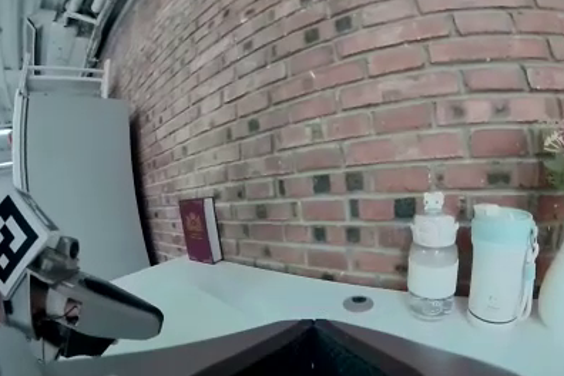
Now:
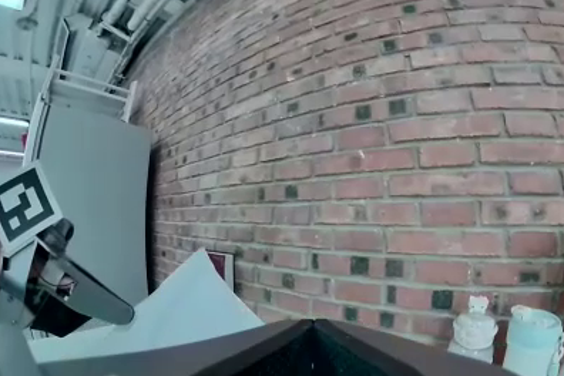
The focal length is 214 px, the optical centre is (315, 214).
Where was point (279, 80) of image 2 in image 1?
[234, 24]
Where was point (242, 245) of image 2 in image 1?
[219, 187]
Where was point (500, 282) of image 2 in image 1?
[465, 185]
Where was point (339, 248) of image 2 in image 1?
[301, 170]
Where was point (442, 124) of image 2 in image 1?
[388, 32]
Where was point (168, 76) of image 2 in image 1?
[137, 47]
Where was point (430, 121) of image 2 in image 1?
[376, 31]
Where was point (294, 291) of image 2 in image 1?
[267, 220]
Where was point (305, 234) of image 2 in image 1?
[270, 162]
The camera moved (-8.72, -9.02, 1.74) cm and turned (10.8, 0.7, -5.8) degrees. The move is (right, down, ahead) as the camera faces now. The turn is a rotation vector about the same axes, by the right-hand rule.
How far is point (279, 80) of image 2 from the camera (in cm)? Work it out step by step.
In image 1: (234, 24)
Lens distortion: too large to triangulate
Depth by eye ≈ 57.6 cm
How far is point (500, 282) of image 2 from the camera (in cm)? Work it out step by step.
In image 1: (465, 185)
Lens distortion: too large to triangulate
Depth by eye ≈ 32.5 cm
